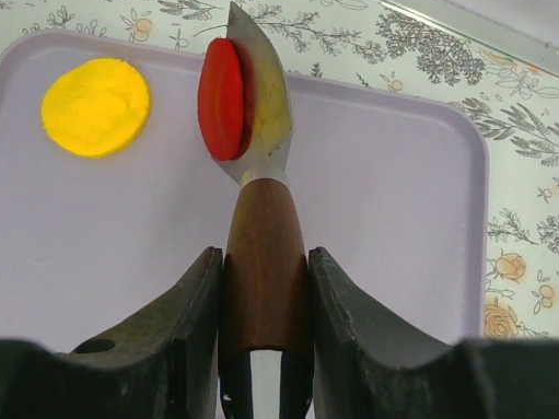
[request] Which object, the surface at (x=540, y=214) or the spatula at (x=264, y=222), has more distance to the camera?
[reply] The surface at (x=540, y=214)
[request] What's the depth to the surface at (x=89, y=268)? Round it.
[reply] 26 cm
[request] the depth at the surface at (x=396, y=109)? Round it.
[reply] 31 cm
